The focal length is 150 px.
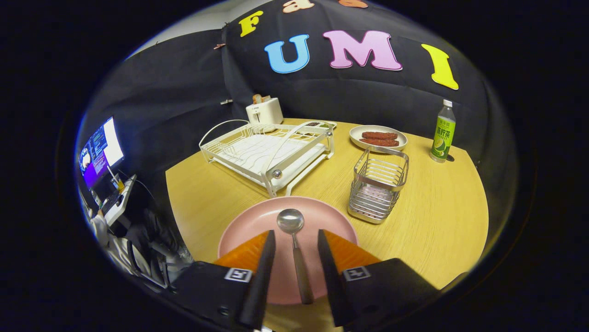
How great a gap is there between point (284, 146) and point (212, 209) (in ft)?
1.001

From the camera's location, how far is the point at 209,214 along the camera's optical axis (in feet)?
0.930

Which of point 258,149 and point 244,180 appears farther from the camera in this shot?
point 258,149

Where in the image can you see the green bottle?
[443, 132]

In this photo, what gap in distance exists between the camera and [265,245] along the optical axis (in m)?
0.115

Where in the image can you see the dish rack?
(269, 152)

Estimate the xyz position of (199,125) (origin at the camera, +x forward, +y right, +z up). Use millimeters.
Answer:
(868, -723, 391)

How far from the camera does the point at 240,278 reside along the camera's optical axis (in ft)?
0.188

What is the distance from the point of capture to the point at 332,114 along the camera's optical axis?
71.0cm

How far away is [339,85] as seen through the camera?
58.9cm

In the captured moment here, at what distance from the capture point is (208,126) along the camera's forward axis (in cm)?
92.9

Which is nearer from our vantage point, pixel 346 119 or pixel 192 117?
pixel 346 119

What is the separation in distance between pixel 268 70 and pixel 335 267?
3.327 feet

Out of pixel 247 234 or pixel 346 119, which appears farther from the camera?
pixel 346 119

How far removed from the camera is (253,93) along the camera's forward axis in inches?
34.49

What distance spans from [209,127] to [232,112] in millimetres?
234

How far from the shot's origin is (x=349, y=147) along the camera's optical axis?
443 millimetres

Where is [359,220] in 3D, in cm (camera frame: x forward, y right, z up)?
(22.6, 10.1, -9.2)

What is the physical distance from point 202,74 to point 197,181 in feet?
3.205
